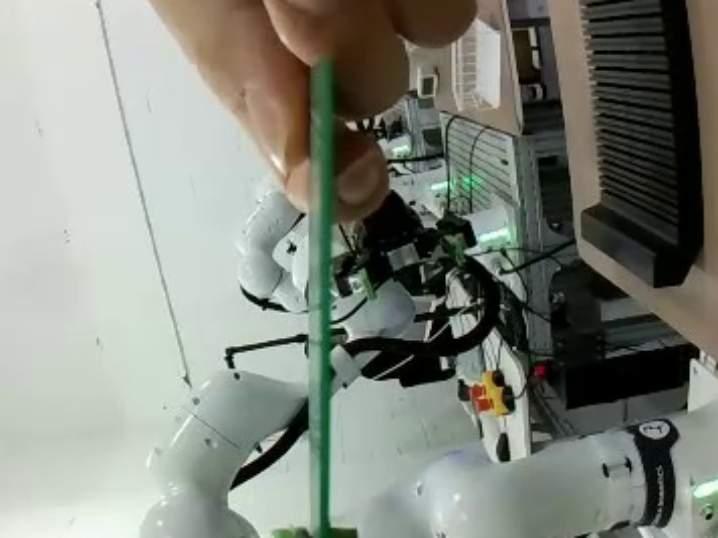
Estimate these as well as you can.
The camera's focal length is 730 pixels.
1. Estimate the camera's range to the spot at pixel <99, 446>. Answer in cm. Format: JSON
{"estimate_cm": 526.4}
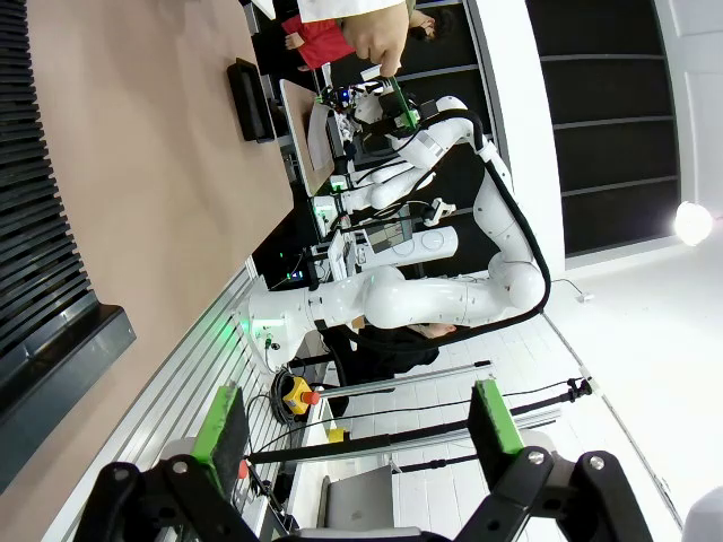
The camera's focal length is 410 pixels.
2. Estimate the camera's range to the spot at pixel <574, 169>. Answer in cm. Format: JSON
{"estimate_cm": 456.5}
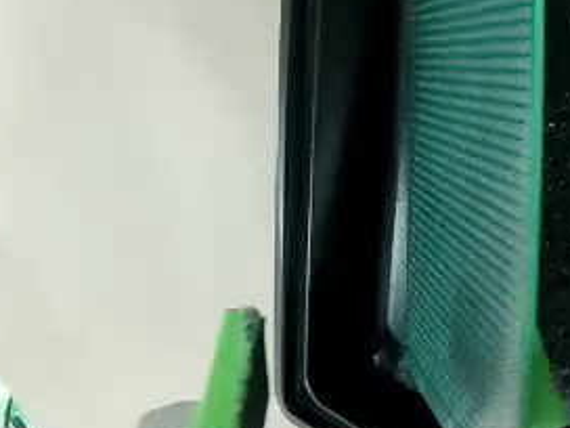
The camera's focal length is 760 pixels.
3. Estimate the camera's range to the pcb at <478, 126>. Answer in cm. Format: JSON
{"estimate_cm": 13.8}
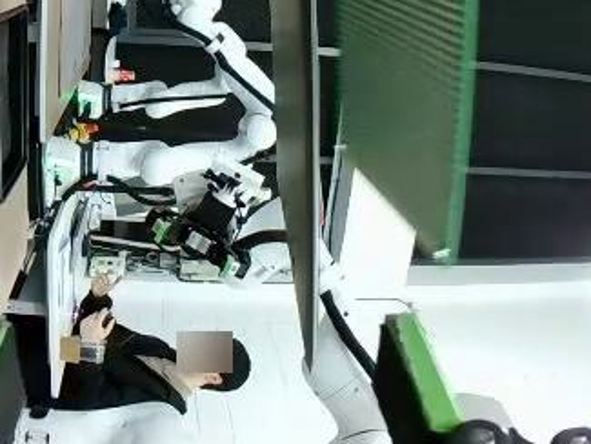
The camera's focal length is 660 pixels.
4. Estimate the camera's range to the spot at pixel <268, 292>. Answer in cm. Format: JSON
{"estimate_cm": 527.7}
